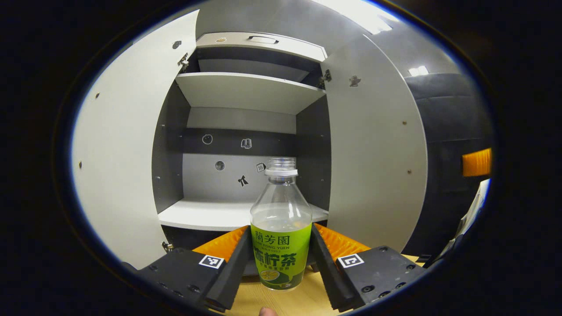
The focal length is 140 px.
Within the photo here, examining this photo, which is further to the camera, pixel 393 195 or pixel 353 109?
pixel 353 109

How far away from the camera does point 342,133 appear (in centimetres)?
34.4

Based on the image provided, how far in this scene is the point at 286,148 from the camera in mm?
630

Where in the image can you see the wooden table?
(303, 298)

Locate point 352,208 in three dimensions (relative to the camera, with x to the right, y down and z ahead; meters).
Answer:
(0.179, 0.134, 0.292)

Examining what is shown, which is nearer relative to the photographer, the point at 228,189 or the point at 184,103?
the point at 184,103

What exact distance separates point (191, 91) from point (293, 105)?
40.9cm

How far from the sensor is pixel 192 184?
0.492 meters

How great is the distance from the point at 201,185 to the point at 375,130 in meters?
0.619

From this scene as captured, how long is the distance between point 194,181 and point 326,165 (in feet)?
1.661

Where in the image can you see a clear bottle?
[281,245]

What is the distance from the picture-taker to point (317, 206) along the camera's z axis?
0.455m

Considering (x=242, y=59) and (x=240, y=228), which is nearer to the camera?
(x=240, y=228)

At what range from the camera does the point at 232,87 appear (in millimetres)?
392

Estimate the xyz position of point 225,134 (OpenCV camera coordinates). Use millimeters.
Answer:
(-225, -122, 544)

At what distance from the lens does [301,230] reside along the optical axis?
0.350 feet

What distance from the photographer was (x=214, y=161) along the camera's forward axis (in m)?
0.527

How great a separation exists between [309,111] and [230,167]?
416 mm

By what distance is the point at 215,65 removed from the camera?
0.408 meters
